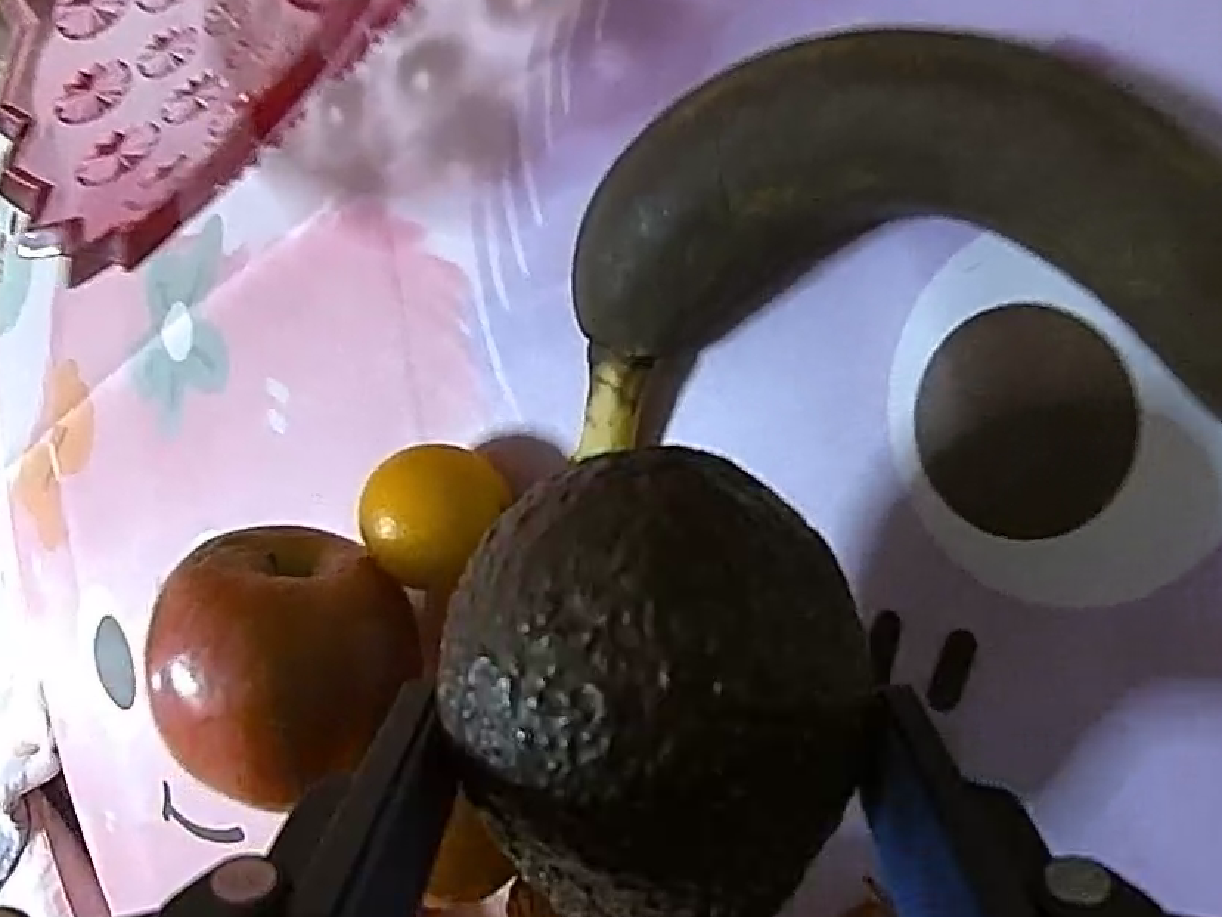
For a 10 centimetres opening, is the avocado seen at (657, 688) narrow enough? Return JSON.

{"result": true}

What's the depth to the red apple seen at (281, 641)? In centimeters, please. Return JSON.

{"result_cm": 16}

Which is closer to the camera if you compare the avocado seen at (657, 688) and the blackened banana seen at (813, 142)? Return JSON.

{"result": "avocado"}

